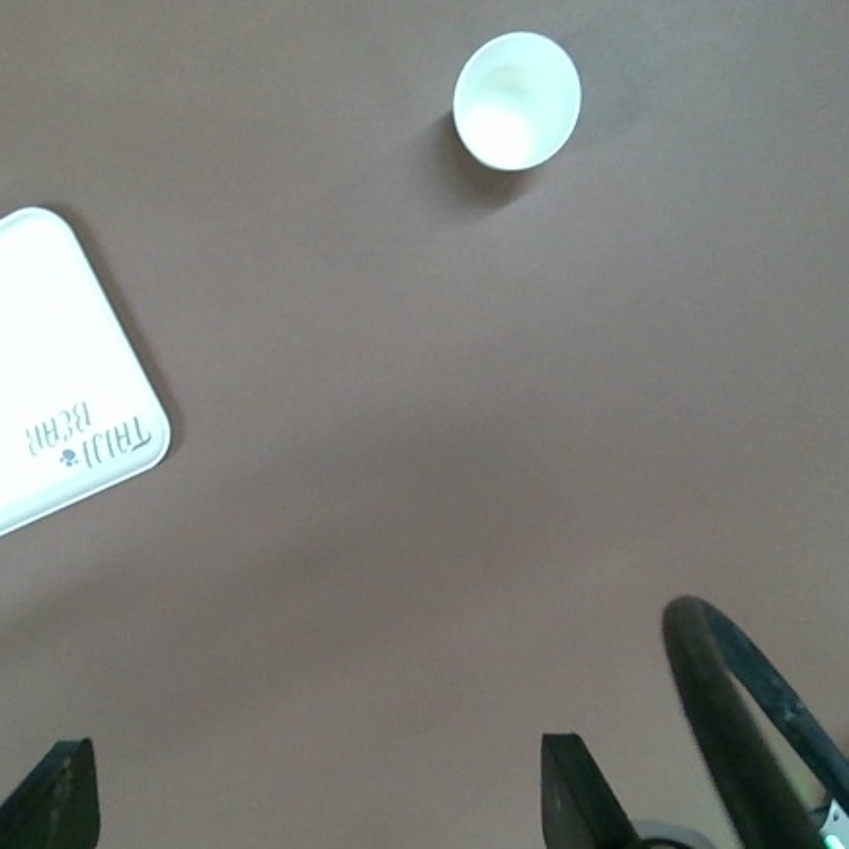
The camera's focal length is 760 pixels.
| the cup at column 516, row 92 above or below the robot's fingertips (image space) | above |
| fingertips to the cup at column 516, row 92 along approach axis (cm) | 33.4 |
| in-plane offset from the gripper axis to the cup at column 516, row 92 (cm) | right by 10.6 / up by 25.8 |
